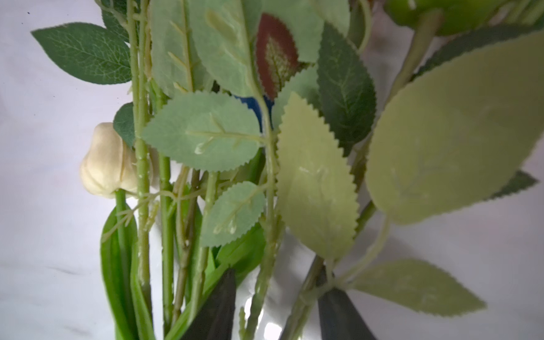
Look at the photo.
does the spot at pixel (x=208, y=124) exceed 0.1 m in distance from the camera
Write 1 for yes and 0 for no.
0

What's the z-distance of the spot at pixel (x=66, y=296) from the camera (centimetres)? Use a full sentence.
The depth of the spot at pixel (x=66, y=296) is 15.3 cm.

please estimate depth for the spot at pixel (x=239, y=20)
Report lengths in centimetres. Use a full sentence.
The range from the camera to the spot at pixel (x=239, y=20) is 7.0 cm.

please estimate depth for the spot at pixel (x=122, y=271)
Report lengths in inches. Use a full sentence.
The camera is separated from the spot at pixel (x=122, y=271) by 3.9 in.

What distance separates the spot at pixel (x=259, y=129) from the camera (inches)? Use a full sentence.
Seen from the camera, the spot at pixel (x=259, y=129) lies at a depth of 2.9 in.

